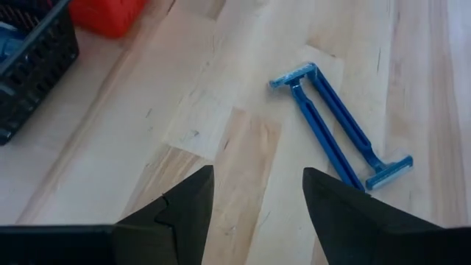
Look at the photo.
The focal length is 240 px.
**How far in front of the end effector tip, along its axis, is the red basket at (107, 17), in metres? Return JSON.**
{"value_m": 0.112}

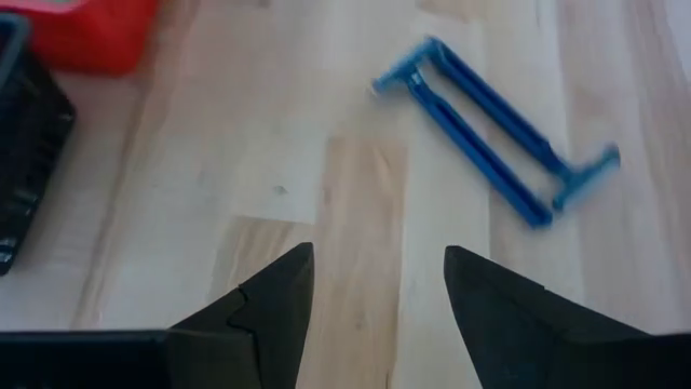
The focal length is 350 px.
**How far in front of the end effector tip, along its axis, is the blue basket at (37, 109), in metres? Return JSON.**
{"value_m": 0.068}

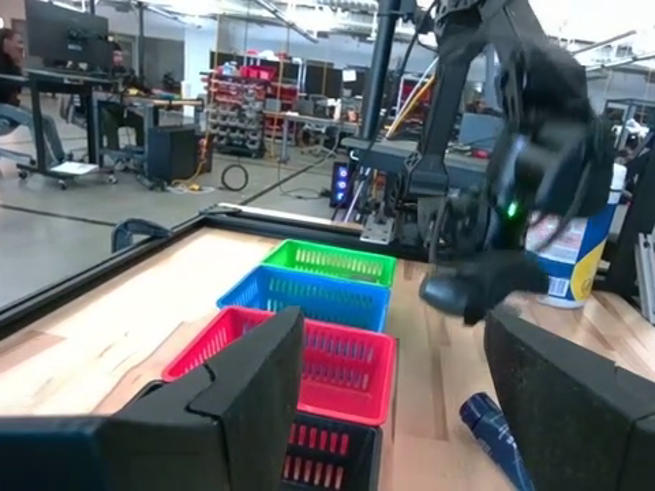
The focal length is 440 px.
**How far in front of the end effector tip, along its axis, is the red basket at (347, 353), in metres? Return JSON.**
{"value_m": 0.220}

